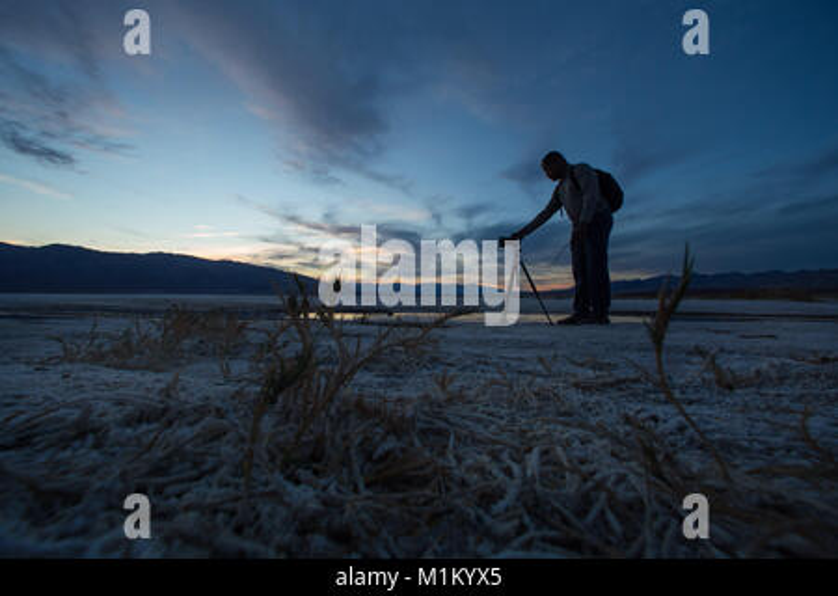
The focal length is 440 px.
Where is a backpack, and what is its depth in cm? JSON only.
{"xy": [606, 189], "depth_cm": 433.0}
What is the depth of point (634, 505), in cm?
116.0
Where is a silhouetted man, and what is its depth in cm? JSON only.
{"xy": [581, 235], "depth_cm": 419.8}
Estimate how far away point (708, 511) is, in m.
1.13
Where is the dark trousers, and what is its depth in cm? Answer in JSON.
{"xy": [593, 267], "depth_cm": 414.3}
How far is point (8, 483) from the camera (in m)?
1.12
